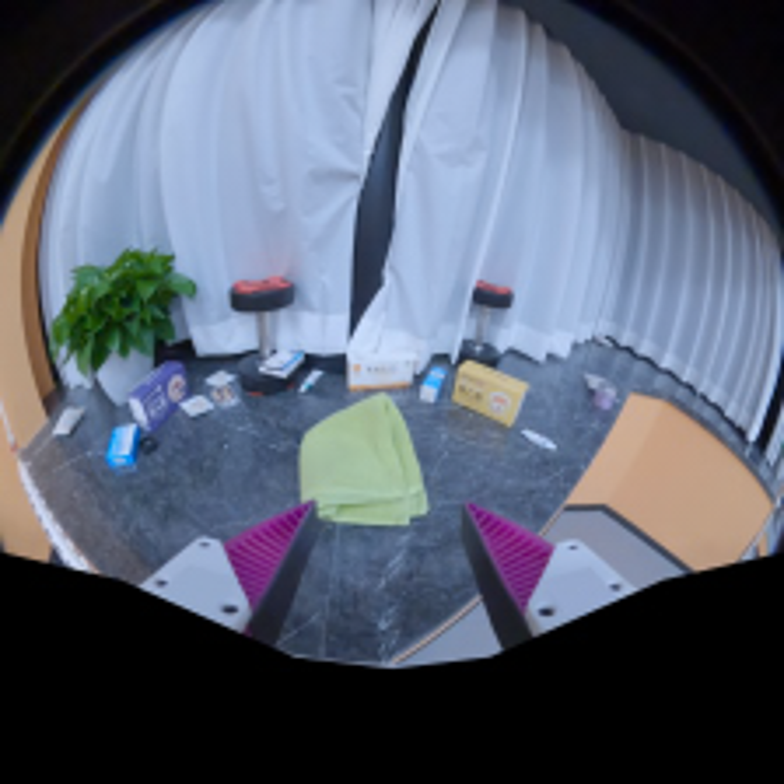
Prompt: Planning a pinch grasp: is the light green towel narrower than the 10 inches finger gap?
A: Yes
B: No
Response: A

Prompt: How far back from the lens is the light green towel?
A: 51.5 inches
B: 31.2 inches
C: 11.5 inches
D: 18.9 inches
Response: D

